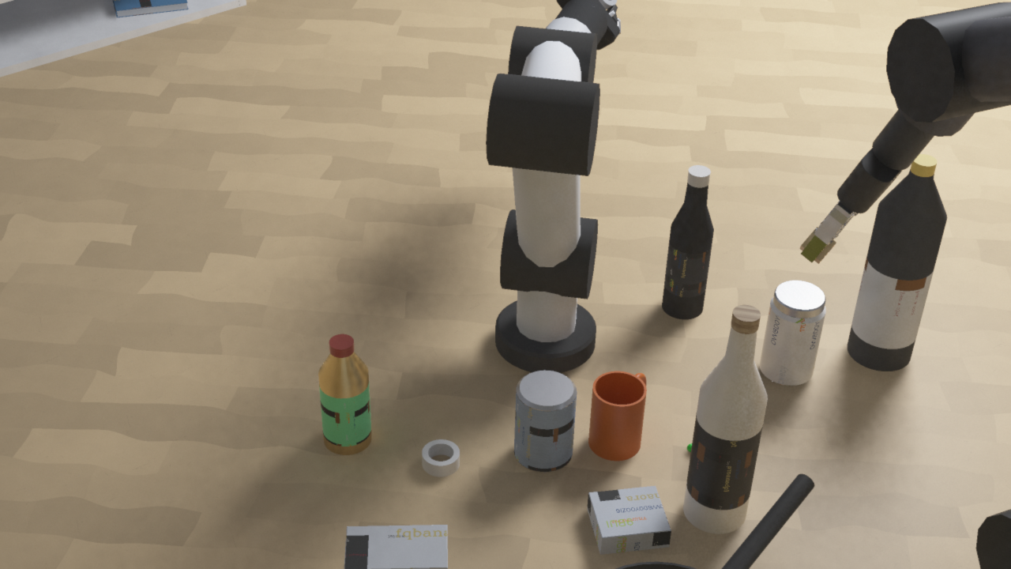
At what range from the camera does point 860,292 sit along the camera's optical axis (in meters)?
1.81

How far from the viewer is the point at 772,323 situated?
5.791 ft

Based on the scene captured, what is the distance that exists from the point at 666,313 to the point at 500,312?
246 millimetres

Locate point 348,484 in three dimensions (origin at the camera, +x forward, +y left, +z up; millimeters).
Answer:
(1640, 192, -245)

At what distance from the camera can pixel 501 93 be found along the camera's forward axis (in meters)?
1.49

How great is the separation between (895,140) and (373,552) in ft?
2.28

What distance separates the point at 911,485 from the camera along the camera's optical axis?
1.66 metres

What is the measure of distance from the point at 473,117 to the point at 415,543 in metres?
1.19

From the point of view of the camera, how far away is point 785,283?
1775 millimetres

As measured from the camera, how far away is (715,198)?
7.164 ft

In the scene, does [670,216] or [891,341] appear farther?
[670,216]

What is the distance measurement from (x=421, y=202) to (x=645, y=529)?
31.16 inches

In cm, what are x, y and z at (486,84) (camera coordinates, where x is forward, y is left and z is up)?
(248.3, 3.6, 37.0)

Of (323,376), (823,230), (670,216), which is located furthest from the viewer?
(670,216)

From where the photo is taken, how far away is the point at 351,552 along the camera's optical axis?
1322mm

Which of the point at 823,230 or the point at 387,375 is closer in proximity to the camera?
the point at 823,230

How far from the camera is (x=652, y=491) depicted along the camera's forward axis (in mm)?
1600
